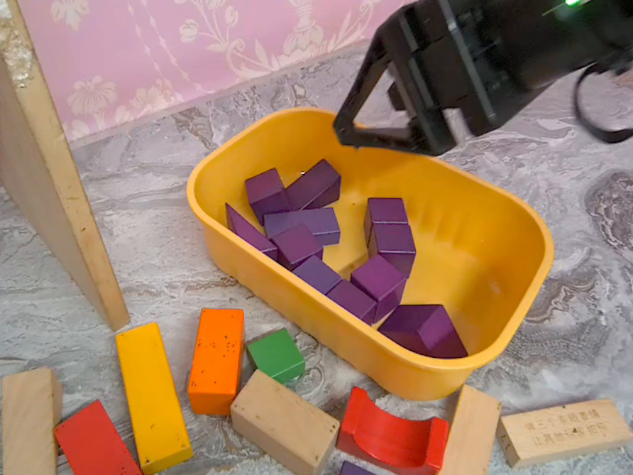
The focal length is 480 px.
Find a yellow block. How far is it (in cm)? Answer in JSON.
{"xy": [150, 390], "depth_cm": 30.2}
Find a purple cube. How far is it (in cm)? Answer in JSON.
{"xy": [316, 189], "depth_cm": 41.9}
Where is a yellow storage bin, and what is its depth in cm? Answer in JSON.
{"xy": [486, 248], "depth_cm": 37.5}
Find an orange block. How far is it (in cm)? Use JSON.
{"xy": [211, 388], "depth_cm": 28.9}
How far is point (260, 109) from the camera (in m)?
0.541
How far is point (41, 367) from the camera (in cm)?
33.0
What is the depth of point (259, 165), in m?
0.421
